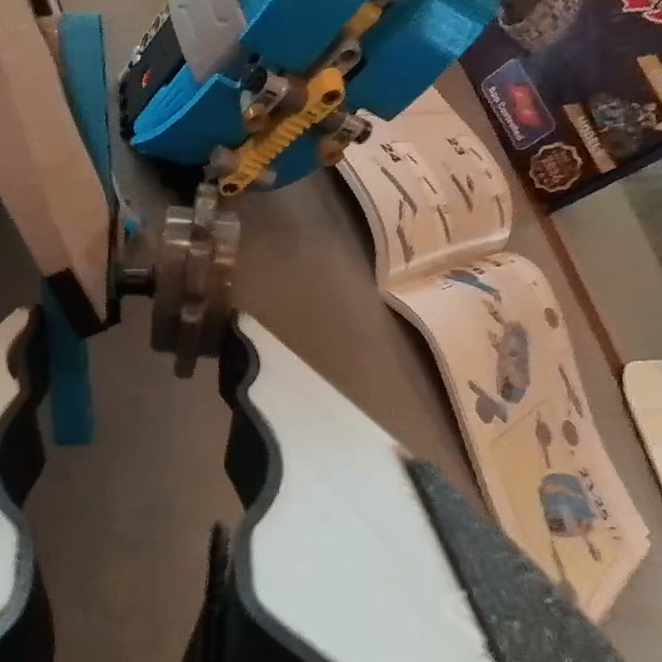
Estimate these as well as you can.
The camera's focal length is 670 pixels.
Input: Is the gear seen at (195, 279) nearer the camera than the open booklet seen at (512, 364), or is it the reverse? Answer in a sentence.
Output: Of the gear seen at (195, 279) and the open booklet seen at (512, 364), the lower depth value goes to the gear.
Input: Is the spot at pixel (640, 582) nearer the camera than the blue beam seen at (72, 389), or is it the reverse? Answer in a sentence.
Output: Of the spot at pixel (640, 582) and the blue beam seen at (72, 389), the lower depth value goes to the blue beam seen at (72, 389).
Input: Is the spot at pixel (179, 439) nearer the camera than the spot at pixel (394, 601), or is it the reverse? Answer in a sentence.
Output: Of the spot at pixel (179, 439) and the spot at pixel (394, 601), the lower depth value goes to the spot at pixel (394, 601).
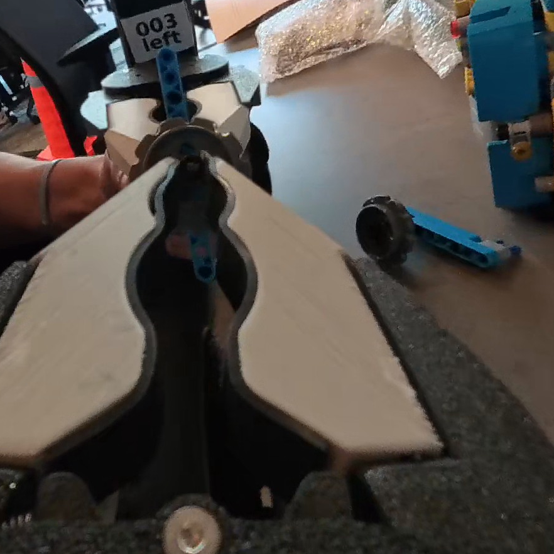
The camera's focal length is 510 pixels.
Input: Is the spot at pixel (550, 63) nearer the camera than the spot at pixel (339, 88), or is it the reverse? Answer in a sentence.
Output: Of the spot at pixel (550, 63) and the spot at pixel (339, 88), the lower depth value goes to the spot at pixel (550, 63).
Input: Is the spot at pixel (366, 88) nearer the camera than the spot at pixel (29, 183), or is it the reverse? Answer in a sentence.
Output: Of the spot at pixel (366, 88) and the spot at pixel (29, 183), the lower depth value goes to the spot at pixel (29, 183).
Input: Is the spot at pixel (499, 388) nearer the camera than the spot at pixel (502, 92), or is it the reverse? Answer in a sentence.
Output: Of the spot at pixel (499, 388) and the spot at pixel (502, 92), the lower depth value goes to the spot at pixel (499, 388).
